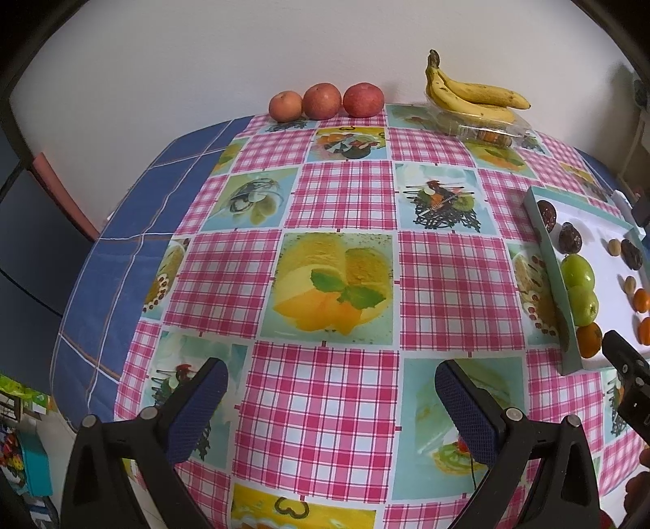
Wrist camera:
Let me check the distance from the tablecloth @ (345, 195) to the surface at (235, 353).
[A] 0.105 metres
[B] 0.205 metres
[B]

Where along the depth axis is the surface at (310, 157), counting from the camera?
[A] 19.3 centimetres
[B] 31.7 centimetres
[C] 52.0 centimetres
[B]

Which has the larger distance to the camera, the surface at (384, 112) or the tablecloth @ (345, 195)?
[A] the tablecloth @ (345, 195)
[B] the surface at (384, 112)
[B]

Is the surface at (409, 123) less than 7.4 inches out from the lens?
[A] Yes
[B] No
[B]

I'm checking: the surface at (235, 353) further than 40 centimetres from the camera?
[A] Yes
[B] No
[B]

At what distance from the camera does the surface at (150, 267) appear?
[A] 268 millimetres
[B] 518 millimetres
[A]

